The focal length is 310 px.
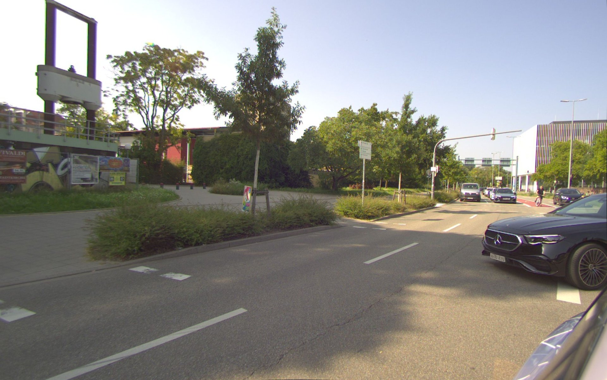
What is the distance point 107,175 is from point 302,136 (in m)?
17.5

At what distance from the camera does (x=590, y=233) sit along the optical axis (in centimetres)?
458

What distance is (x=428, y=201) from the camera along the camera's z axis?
2200cm

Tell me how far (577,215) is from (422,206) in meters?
16.2

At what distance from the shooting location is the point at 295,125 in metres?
9.23

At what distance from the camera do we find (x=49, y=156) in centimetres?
1334

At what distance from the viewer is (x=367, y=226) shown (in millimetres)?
11075

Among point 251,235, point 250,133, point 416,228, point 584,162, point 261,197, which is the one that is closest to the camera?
point 251,235

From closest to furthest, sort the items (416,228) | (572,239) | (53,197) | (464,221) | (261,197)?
(572,239), (416,228), (53,197), (464,221), (261,197)

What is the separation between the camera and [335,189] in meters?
31.2

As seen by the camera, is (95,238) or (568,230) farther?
(95,238)

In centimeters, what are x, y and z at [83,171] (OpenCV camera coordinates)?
(-927, -60, 1346)

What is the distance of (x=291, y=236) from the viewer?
8672 mm

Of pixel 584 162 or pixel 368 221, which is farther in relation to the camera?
pixel 584 162

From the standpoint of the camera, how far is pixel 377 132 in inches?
1073

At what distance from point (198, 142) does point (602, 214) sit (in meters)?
35.1

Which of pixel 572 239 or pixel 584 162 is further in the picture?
pixel 584 162

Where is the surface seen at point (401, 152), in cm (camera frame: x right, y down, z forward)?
(584, -187, 1795)

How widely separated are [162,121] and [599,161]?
82931mm

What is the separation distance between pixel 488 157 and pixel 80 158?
71.8 m

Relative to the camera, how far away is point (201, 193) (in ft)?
71.5

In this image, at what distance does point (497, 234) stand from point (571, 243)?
49.2 inches

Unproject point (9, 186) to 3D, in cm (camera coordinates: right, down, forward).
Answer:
(-1121, -1, 1213)
